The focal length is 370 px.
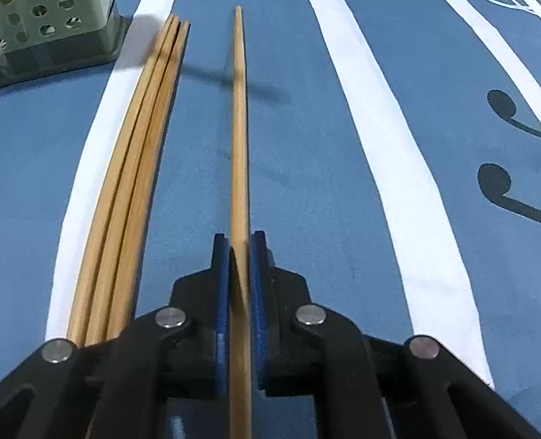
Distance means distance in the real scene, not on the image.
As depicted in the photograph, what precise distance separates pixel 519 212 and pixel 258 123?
135 millimetres

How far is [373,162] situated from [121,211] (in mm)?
110

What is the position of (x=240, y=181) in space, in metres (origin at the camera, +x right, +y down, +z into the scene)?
(-0.012, -0.015, 0.148)

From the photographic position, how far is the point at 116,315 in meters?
0.117

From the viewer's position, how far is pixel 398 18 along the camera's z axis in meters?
0.231

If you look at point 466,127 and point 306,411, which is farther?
point 466,127

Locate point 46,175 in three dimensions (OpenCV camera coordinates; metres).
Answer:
(-0.107, -0.018, 0.151)

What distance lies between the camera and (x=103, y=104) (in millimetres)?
177

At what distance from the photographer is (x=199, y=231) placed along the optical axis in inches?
5.54

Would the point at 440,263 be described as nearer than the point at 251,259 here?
No

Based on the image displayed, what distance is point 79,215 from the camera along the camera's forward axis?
0.142m

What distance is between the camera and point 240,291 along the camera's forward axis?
124 mm

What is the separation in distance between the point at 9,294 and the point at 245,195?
108mm

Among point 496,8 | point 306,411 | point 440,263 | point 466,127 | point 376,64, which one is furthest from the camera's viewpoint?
point 496,8

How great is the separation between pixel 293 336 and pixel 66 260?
3.92 inches

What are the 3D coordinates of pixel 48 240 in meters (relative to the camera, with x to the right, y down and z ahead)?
(-0.093, 0.012, 0.135)

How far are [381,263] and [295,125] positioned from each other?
7.7 centimetres

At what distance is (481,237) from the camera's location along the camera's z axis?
0.459 ft

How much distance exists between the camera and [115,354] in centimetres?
6.8

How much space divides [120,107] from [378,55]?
0.156 meters

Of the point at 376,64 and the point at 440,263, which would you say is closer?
the point at 440,263

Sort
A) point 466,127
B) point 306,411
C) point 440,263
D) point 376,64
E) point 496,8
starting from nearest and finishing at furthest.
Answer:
point 306,411 < point 440,263 < point 466,127 < point 376,64 < point 496,8

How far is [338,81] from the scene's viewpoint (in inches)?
7.43
